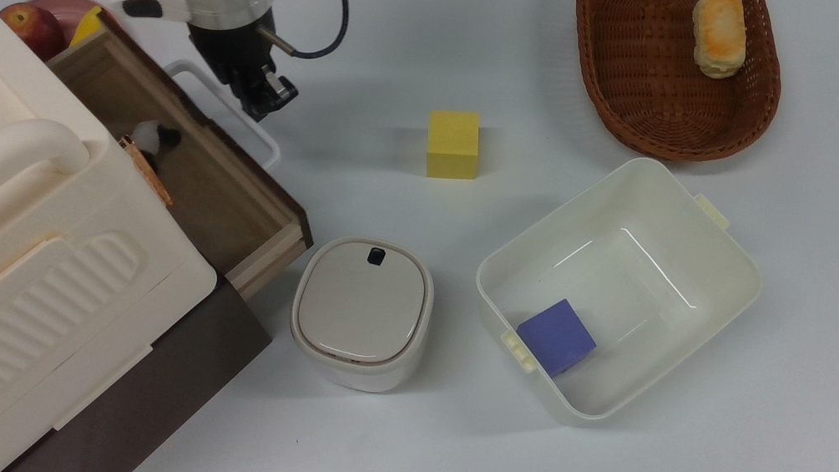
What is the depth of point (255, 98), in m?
0.744
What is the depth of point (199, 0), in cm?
58.0
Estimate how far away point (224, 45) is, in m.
0.638
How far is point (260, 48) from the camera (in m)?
0.660
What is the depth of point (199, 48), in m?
0.657
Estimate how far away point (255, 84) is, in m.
0.709
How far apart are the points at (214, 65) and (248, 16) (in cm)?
15.0
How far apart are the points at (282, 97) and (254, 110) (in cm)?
8.7
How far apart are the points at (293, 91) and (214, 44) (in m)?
0.089
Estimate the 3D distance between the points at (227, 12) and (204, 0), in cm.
2.1
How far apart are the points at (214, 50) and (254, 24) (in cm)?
4.1
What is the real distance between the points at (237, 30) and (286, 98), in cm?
8.9
